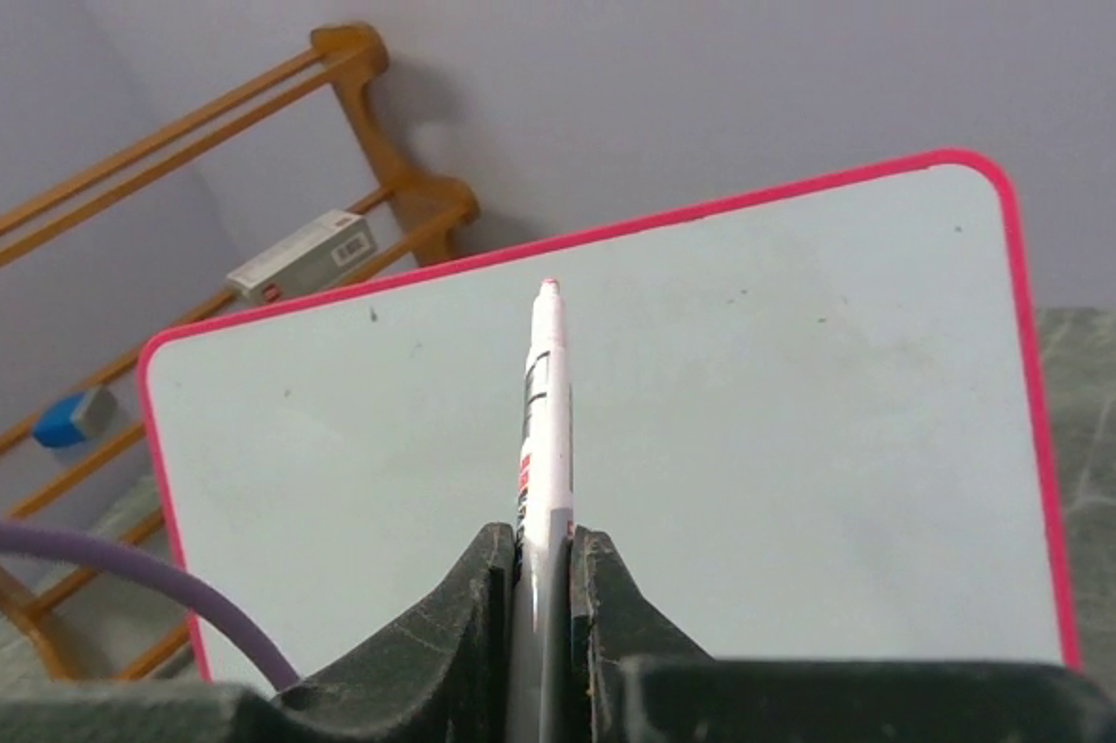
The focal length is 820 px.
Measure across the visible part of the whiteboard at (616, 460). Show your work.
Real span ≈ 41.3 cm
Edge pixels: (170, 521), (1038, 403)
Span in pixels = √((1038 - 170)² + (521 - 403)²) = 876 px
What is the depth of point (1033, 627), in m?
0.333
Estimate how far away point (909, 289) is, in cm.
32.4
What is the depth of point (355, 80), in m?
0.677
